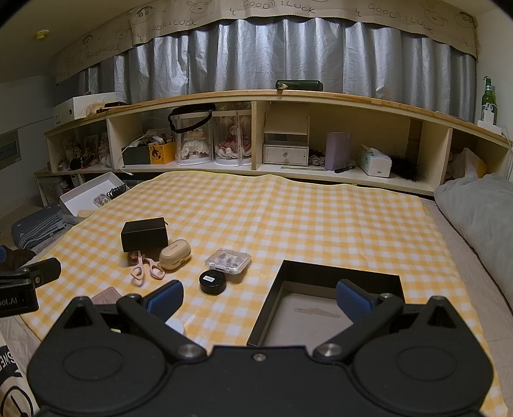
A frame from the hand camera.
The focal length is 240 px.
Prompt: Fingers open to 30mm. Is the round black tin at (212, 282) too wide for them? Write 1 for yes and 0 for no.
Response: 1

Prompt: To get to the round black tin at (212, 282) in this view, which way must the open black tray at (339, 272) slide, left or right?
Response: Left.

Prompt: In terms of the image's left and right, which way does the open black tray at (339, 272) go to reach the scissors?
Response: Left.

